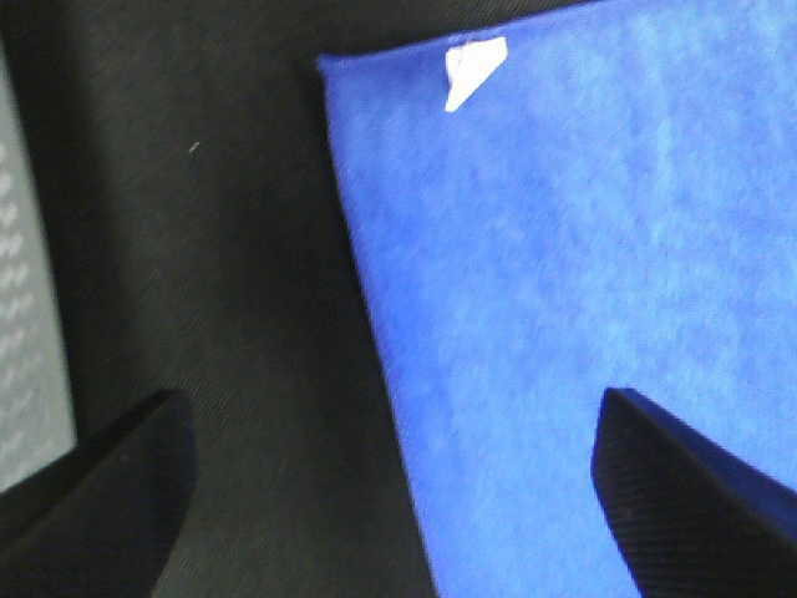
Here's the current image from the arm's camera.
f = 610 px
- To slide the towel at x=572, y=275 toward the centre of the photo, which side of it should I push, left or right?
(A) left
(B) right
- B
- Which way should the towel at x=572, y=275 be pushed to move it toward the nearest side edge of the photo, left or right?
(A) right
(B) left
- A
